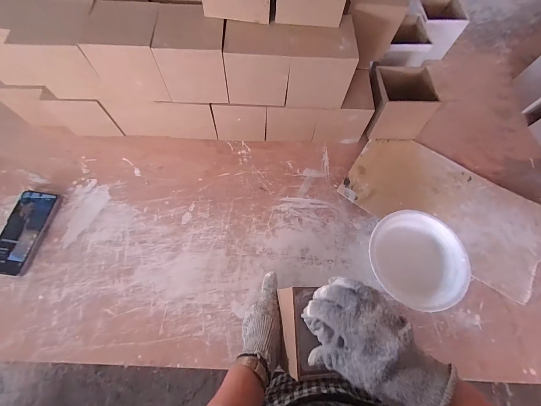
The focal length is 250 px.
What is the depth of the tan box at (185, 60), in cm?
45.5
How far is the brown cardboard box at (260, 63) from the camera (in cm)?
46.1
